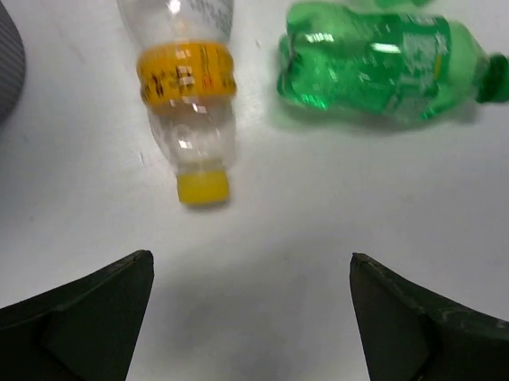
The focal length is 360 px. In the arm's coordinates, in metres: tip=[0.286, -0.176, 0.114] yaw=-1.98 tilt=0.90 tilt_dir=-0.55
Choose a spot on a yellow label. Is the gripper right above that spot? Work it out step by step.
Yellow label: at (188, 69)
Where the gripper would land: (231, 243)
Error right in the image ≈ -0.028 m
Error up in the image ≈ 0.097 m
Image right, in the arm's axes = (cos(yaw), sin(yaw)) = (cos(-1.98), sin(-1.98)) = (-0.398, -0.917)
Image up, in the arm's axes = (-sin(yaw), cos(yaw)) = (0.917, -0.398)
Move = error right × image right + error up × image up = -0.028 × (-0.398, -0.917) + 0.097 × (0.917, -0.398) = (0.100, -0.013) m
Goal = tip + move = (0.286, -0.176) + (0.100, -0.013) = (0.386, -0.189) m
Distance to move = √(0.100² + (-0.013)²) = 0.101 m
Lined up (within 0.02 m)? 0.101 ≥ 0.02, so no
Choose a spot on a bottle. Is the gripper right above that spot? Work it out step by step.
Bottle: at (402, 67)
Where the gripper would land: (231, 243)
Error right in the image ≈ 0.092 m
Error up in the image ≈ 0.105 m
Image right, in the arm's axes = (cos(yaw), sin(yaw)) = (cos(-1.98), sin(-1.98)) = (-0.398, -0.917)
Image up, in the arm's axes = (-sin(yaw), cos(yaw)) = (0.917, -0.398)
Move = error right × image right + error up × image up = 0.092 × (-0.398, -0.917) + 0.105 × (0.917, -0.398) = (0.060, -0.126) m
Goal = tip + move = (0.286, -0.176) + (0.060, -0.126) = (0.346, -0.302) m
Distance to move = √(0.060² + (-0.126)²) = 0.140 m
Lined up (within 0.02 m)? 0.140 ≥ 0.02, so no
